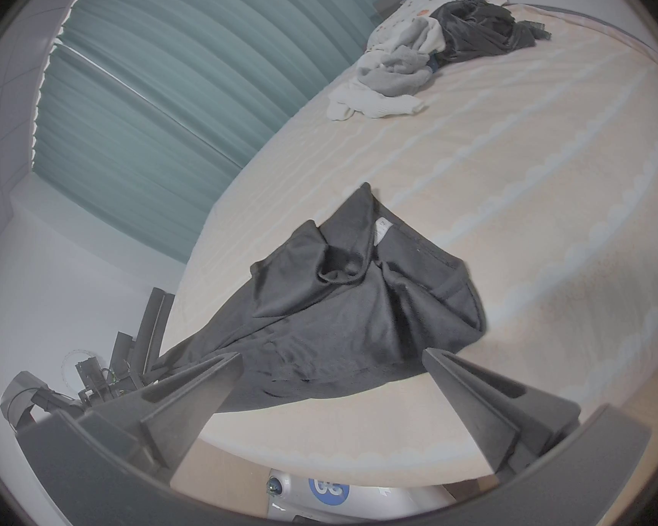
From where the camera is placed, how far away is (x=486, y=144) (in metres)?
0.16

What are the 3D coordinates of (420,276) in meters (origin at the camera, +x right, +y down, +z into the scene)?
(0.076, 0.012, 0.155)

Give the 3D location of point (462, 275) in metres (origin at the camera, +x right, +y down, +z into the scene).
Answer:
(0.099, 0.010, 0.130)

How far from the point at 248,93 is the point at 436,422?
1.76m

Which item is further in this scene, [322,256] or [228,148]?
[228,148]

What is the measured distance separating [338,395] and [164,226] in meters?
2.50

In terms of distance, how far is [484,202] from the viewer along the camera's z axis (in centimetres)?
14.3

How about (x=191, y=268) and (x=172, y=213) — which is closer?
(x=191, y=268)

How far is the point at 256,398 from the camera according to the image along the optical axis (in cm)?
20.1

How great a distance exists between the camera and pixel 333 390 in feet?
0.51

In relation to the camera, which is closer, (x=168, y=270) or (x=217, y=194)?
(x=217, y=194)

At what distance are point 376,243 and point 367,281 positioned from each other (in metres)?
0.05

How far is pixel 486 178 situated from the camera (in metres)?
0.15

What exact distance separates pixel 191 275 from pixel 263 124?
1222 mm

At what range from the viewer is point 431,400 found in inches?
4.37

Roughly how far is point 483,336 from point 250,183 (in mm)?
914

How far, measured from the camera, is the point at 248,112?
1185 mm

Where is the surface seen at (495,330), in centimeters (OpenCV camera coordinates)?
(11.1, 4.5, 10.4)

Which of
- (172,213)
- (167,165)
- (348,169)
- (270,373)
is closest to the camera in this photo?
(270,373)

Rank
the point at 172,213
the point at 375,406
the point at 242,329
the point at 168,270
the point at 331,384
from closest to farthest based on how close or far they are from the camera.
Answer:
the point at 375,406
the point at 331,384
the point at 242,329
the point at 172,213
the point at 168,270

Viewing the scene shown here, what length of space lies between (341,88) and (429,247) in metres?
0.45

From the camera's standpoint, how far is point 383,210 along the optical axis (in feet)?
0.71

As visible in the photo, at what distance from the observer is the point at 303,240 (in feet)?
0.84
